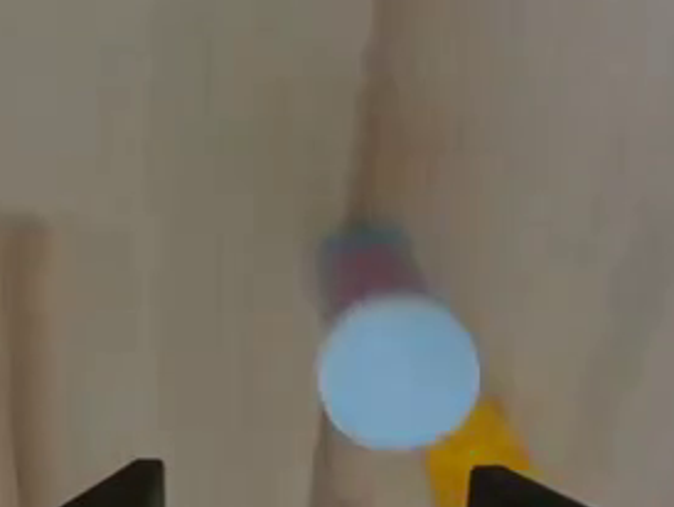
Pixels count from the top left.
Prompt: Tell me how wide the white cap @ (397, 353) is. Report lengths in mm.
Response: Something like 25 mm.

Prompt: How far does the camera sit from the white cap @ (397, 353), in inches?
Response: Looks like 5 in.

